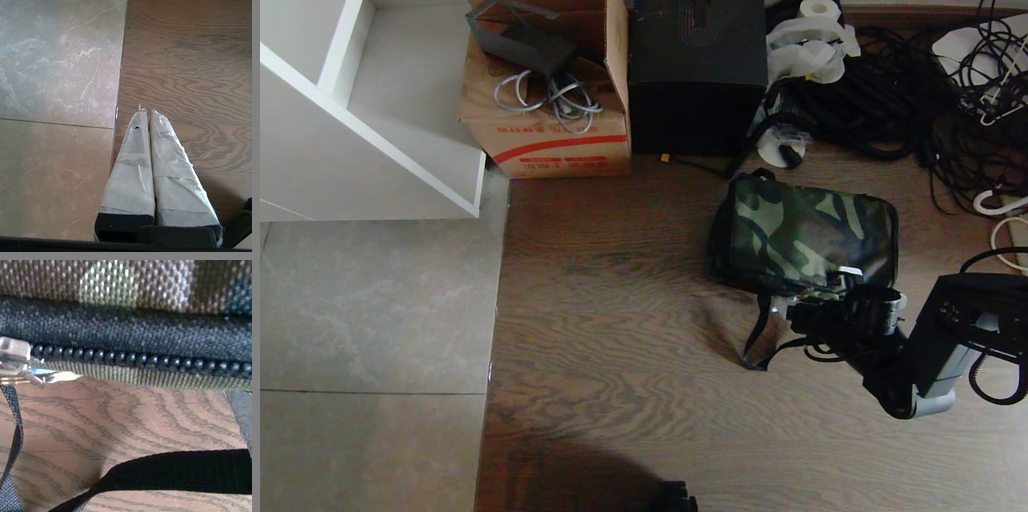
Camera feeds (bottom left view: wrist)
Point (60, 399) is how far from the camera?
0.225 m
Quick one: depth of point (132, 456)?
0.231 m
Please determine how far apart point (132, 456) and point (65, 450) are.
0.050 m
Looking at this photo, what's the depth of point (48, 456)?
0.235 m
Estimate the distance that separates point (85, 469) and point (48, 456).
0.030 m
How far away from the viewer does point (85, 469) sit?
0.235 m
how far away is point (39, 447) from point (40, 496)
0.041 m
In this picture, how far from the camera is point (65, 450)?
0.233 m
